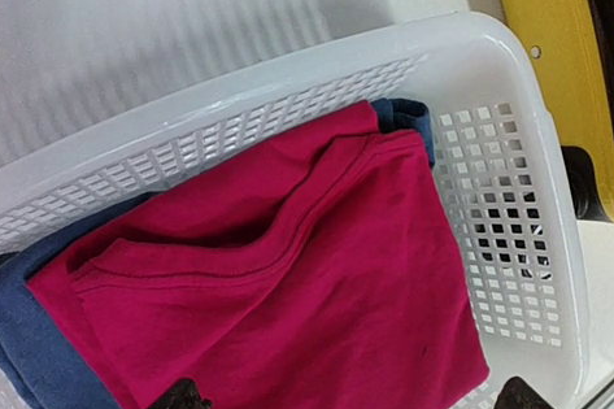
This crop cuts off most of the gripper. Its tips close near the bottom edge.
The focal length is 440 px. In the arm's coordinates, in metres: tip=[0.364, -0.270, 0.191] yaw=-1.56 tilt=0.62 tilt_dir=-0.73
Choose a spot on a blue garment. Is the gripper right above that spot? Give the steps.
Blue garment: pixel (29, 342)
Where the gripper would land: (239, 284)
Error right in the image ≈ -0.112 m
Error up in the image ≈ -0.029 m
Image right, in the arm's axes = (cos(yaw), sin(yaw)) = (cos(-1.56), sin(-1.56)) = (0.011, -1.000)
Image up, in the arm's axes = (-sin(yaw), cos(yaw)) = (1.000, 0.011)
Move = error right · image right + error up · image up = -0.112 · (0.011, -1.000) + (-0.029) · (1.000, 0.011) = (-0.030, 0.112) m
Goal = tip + move = (0.364, -0.270) + (-0.030, 0.112) = (0.334, -0.158) m
Length of the move = √((-0.030)² + 0.112²) = 0.116 m
Lined up (within 0.02 m)? 0.116 ≥ 0.02, so no
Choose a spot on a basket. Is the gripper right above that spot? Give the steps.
Basket: pixel (522, 133)
Where the gripper would land: (239, 284)
Error right in the image ≈ 0.140 m
Error up in the image ≈ 0.077 m
Image right, in the arm's axes = (cos(yaw), sin(yaw)) = (cos(-1.56), sin(-1.56)) = (0.011, -1.000)
Image up, in the arm's axes = (-sin(yaw), cos(yaw)) = (1.000, 0.011)
Move = error right · image right + error up · image up = 0.140 · (0.011, -1.000) + 0.077 · (1.000, 0.011) = (0.079, -0.139) m
Goal = tip + move = (0.364, -0.270) + (0.079, -0.139) = (0.443, -0.409) m
Length of the move = √(0.079² + (-0.139)²) = 0.160 m
Lined up (within 0.02 m)? 0.160 ≥ 0.02, so no
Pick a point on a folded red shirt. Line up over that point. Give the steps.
Folded red shirt: pixel (277, 288)
Where the gripper would land: (239, 284)
Error right in the image ≈ 0.022 m
Error up in the image ≈ -0.005 m
Image right, in the arm's axes = (cos(yaw), sin(yaw)) = (cos(-1.56), sin(-1.56)) = (0.011, -1.000)
Image up, in the arm's axes = (-sin(yaw), cos(yaw)) = (1.000, 0.011)
Move = error right · image right + error up · image up = 0.022 · (0.011, -1.000) + (-0.005) · (1.000, 0.011) = (-0.005, -0.022) m
Goal = tip + move = (0.364, -0.270) + (-0.005, -0.022) = (0.359, -0.292) m
Length of the move = √((-0.005)² + (-0.022)²) = 0.023 m
Lined up to begin with (within 0.02 m)? 0.023 ≥ 0.02, so no
